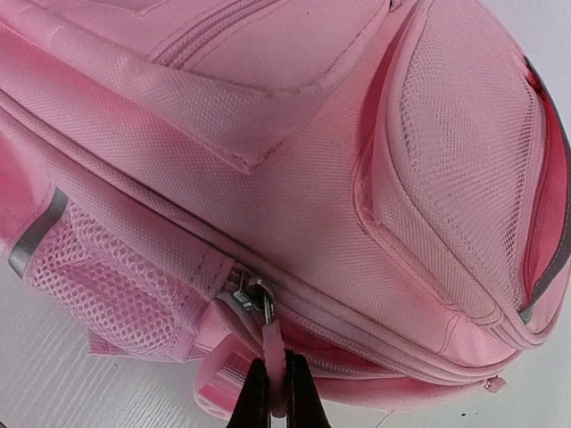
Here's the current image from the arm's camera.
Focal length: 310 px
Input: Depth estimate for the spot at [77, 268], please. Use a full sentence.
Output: The spot at [77, 268] appears at a camera distance of 4.2 inches.
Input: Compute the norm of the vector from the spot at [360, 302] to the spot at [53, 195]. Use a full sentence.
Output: Going straight from the spot at [360, 302] to the spot at [53, 195] covers 5.1 inches.
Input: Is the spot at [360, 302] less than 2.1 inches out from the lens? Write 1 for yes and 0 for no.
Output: 0
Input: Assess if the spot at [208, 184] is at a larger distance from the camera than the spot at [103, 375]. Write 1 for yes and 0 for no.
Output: 0
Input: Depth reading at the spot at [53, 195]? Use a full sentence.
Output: The image puts the spot at [53, 195] at a depth of 4.2 inches.
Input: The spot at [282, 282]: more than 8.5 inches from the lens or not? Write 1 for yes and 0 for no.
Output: 0
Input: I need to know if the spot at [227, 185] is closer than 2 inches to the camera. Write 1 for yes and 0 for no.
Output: 0
